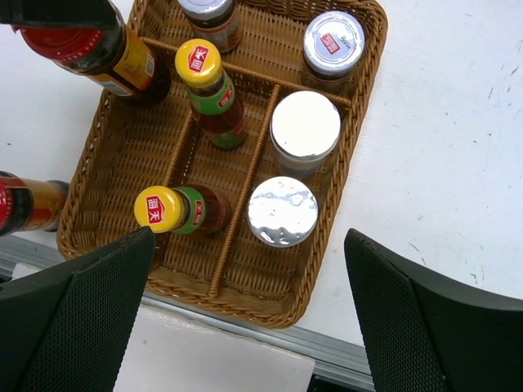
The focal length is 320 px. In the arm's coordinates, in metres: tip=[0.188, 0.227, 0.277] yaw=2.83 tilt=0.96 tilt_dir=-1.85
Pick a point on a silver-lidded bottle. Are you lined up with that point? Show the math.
Silver-lidded bottle: pixel (282, 210)
Spot straight below the gripper: (258, 230)
Offset right in the image: about 0.019 m
Offset up in the image: about 0.017 m
Image right, in the arm's axes = (cos(yaw), sin(yaw)) = (cos(2.83), sin(2.83)) = (-0.952, 0.307)
Image up, in the arm's axes = (-sin(yaw), cos(yaw)) = (-0.307, -0.952)
Move = offset right * image right + offset up * image up = 0.019 * (-0.952, 0.307) + 0.017 * (-0.307, -0.952) = (-0.023, -0.010) m
Goal = tip + move = (0.188, 0.227) + (-0.023, -0.010) = (0.165, 0.217) m
Distance to move = sqrt((-0.023)^2 + (-0.010)^2) = 0.025 m
Lined up (within 0.02 m)? 0.025 >= 0.02, so no
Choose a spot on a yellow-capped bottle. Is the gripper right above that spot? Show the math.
Yellow-capped bottle: pixel (216, 106)
Spot straight below the gripper: (258, 230)
Offset right in the image: about -0.038 m
Offset up in the image: about 0.105 m
Image right, in the arm's axes = (cos(yaw), sin(yaw)) = (cos(2.83), sin(2.83)) = (-0.952, 0.307)
Image up, in the arm's axes = (-sin(yaw), cos(yaw)) = (-0.307, -0.952)
Move = offset right * image right + offset up * image up = -0.038 * (-0.952, 0.307) + 0.105 * (-0.307, -0.952) = (0.004, -0.112) m
Goal = tip + move = (0.188, 0.227) + (0.004, -0.112) = (0.192, 0.115) m
Distance to move = sqrt(0.004^2 + (-0.112)^2) = 0.112 m
Lined up (within 0.02 m)? 0.112 >= 0.02, so no
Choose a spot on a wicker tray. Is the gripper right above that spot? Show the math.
Wicker tray: pixel (234, 277)
Spot straight below the gripper: (258, 230)
Offset right in the image: about -0.036 m
Offset up in the image: about -0.063 m
Image right, in the arm's axes = (cos(yaw), sin(yaw)) = (cos(2.83), sin(2.83)) = (-0.952, 0.307)
Image up, in the arm's axes = (-sin(yaw), cos(yaw)) = (-0.307, -0.952)
Move = offset right * image right + offset up * image up = -0.036 * (-0.952, 0.307) + (-0.063) * (-0.307, -0.952) = (0.054, 0.049) m
Goal = tip + move = (0.188, 0.227) + (0.054, 0.049) = (0.242, 0.276) m
Distance to move = sqrt(0.054^2 + 0.049^2) = 0.073 m
Lined up (within 0.02 m)? 0.073 >= 0.02, so no
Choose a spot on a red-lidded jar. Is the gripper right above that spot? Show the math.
Red-lidded jar: pixel (31, 204)
Spot straight below the gripper: (258, 230)
Offset right in the image: about -0.235 m
Offset up in the image: about 0.022 m
Image right, in the arm's axes = (cos(yaw), sin(yaw)) = (cos(2.83), sin(2.83)) = (-0.952, 0.307)
Image up, in the arm's axes = (-sin(yaw), cos(yaw)) = (-0.307, -0.952)
Move = offset right * image right + offset up * image up = -0.235 * (-0.952, 0.307) + 0.022 * (-0.307, -0.952) = (0.217, -0.093) m
Goal = tip + move = (0.188, 0.227) + (0.217, -0.093) = (0.405, 0.134) m
Distance to move = sqrt(0.217^2 + (-0.093)^2) = 0.236 m
Lined up (within 0.02 m)? 0.236 >= 0.02, so no
